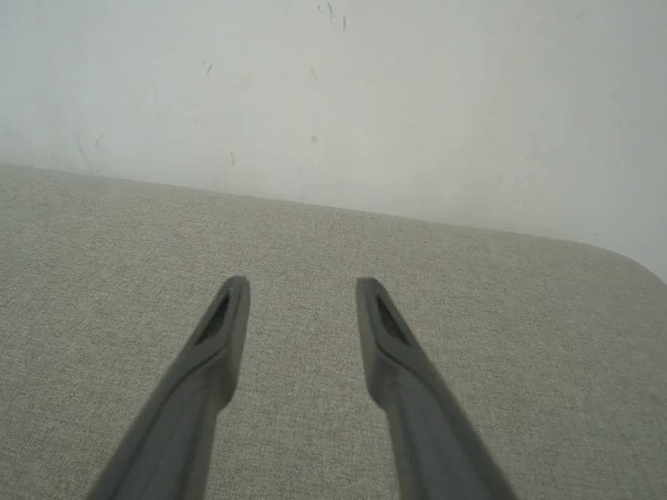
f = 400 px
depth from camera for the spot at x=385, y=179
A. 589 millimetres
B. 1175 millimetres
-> A. 589 millimetres
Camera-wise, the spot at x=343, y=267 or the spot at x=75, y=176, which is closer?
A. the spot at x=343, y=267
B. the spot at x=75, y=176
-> A. the spot at x=343, y=267
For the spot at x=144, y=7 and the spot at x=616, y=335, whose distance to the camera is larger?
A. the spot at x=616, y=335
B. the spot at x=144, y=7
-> B. the spot at x=144, y=7
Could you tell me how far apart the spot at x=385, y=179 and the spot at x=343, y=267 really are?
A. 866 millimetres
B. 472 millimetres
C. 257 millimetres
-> C. 257 millimetres
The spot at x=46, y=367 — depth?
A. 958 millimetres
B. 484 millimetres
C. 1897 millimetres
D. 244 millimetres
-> D. 244 millimetres
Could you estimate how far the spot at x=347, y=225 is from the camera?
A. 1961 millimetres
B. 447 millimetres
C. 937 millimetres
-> B. 447 millimetres
